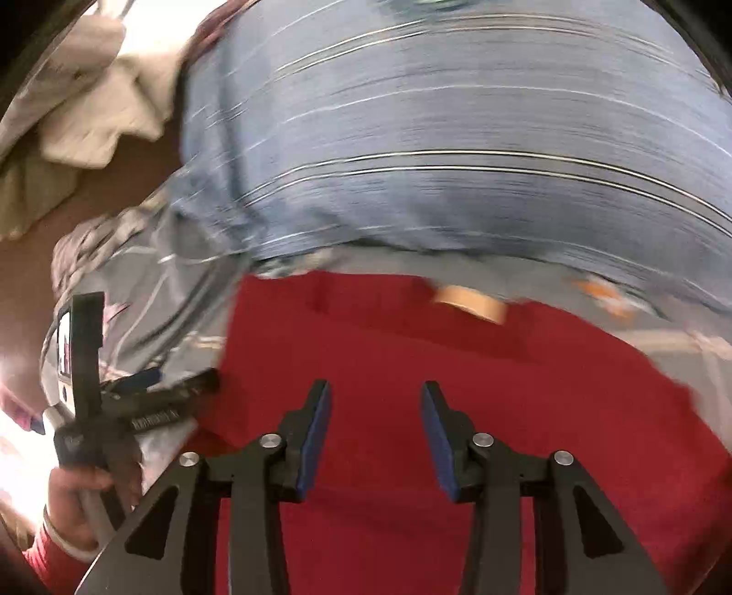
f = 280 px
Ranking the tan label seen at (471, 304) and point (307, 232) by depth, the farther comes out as point (307, 232).
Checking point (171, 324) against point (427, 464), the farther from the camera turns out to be point (171, 324).
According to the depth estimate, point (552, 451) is 11.5 cm from the camera.
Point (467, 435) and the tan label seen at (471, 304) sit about 14.2 cm from each other.
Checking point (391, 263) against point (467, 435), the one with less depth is point (467, 435).
